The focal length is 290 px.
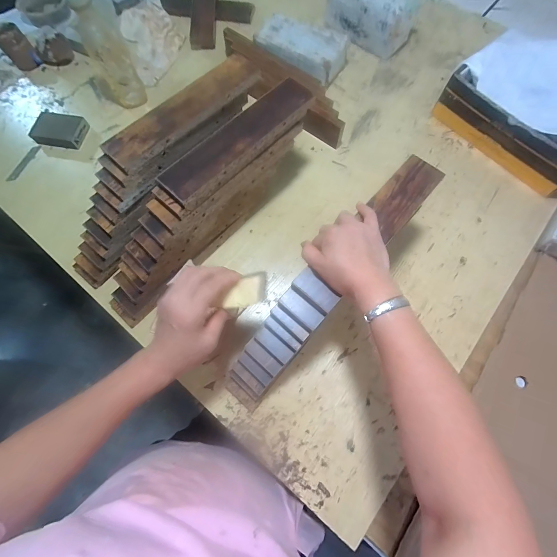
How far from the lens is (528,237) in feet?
1.850

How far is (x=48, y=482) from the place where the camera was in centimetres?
27.8

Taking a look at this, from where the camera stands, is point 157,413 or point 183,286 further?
point 157,413

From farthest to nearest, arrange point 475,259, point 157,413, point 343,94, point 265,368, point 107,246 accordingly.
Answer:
point 157,413, point 343,94, point 475,259, point 107,246, point 265,368

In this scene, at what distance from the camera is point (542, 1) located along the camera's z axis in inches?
32.31

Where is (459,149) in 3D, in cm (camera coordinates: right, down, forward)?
(40.2, -28.5, 63.4)

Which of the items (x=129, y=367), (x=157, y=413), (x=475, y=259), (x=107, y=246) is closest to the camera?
(x=129, y=367)

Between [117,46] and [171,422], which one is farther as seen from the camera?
[171,422]

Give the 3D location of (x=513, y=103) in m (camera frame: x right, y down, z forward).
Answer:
(0.467, -0.348, 0.567)

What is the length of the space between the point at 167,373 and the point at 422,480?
0.262 metres

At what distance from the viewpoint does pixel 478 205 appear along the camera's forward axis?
0.591 metres

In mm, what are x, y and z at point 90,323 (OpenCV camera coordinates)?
(-992, 239, 1508)

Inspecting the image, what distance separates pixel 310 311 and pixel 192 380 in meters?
0.240

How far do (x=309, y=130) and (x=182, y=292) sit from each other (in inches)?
19.19

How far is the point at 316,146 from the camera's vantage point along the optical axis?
2.071ft

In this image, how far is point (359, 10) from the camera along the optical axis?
67.4cm

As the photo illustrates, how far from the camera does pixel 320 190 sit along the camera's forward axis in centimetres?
59.8

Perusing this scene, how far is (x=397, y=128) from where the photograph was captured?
653mm

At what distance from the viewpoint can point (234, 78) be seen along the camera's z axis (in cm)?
47.4

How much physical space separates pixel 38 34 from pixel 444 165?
3.226ft

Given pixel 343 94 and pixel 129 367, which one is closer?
pixel 129 367

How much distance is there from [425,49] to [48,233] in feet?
3.420

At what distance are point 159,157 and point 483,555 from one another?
54.7 cm
